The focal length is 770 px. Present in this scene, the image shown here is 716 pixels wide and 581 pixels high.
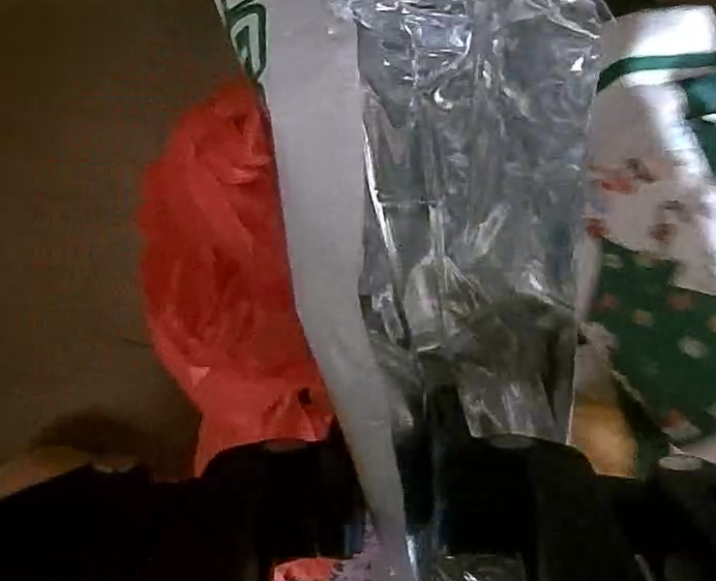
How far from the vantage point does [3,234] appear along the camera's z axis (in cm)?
33.8

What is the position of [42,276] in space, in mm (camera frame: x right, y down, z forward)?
(-148, -4, 341)

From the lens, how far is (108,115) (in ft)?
1.073

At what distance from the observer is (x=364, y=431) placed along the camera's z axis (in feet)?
0.368

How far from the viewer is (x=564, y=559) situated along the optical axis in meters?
0.073

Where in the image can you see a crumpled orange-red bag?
(217, 278)

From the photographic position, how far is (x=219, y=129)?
10.32 inches

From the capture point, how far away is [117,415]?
0.351 meters

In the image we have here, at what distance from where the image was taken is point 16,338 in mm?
347

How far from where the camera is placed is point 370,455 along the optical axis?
11.2 centimetres

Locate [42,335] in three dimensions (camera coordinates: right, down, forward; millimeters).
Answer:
(-150, 24, 346)
